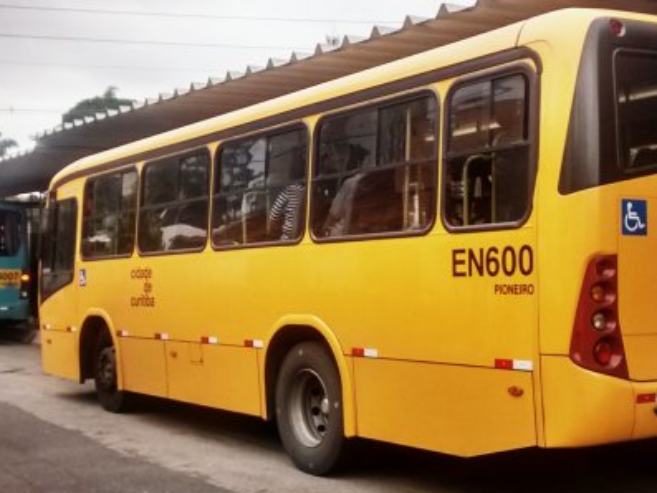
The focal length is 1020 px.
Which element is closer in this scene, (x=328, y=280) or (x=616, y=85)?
(x=616, y=85)

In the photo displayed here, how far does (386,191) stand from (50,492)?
3181 mm

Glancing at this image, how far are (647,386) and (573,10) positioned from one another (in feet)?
7.38

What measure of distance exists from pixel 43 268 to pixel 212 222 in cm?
442

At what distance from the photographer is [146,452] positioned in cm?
891

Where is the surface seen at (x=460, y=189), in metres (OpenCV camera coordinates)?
(0.84, -0.36, 6.45)

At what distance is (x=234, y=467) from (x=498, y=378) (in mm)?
2968

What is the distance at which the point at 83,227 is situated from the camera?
470 inches

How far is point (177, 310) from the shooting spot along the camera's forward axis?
9.75 meters

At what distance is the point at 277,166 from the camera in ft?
27.6

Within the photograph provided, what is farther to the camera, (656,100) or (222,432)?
(222,432)

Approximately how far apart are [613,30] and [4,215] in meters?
17.4

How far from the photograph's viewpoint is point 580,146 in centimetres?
573

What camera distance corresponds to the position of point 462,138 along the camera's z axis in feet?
21.3

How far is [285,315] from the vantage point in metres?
8.06

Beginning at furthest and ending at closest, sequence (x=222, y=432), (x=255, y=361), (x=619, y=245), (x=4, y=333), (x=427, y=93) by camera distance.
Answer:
(x=4, y=333), (x=222, y=432), (x=255, y=361), (x=427, y=93), (x=619, y=245)

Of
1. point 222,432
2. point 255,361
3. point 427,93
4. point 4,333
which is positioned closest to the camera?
point 427,93

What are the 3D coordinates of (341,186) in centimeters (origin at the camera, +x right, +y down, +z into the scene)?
(10, -45, 760)

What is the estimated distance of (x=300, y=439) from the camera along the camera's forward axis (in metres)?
8.00

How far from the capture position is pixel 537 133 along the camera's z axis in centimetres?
592

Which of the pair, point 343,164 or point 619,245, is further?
point 343,164

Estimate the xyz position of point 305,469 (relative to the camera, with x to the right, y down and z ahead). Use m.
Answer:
(-0.18, 1.72, 7.88)

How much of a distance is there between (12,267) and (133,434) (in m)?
12.2
